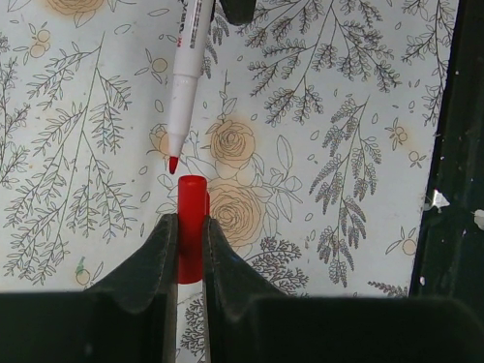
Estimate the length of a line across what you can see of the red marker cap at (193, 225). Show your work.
Actual size ≈ 4.2 cm
Edge pixels: (193, 175), (193, 283)
Apparent size = 283 − 175 = 108 px
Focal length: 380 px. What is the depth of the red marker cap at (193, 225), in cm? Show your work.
Distance = focal length × actual size ÷ apparent size = 380 × 4.2 ÷ 108 = 14.8 cm
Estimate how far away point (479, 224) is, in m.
0.213
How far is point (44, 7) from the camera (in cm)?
23.7
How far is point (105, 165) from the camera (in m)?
0.222
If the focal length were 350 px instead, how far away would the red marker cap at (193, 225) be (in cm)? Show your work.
Distance = focal length × actual size ÷ apparent size = 350 × 4.2 ÷ 108 = 13.6 cm
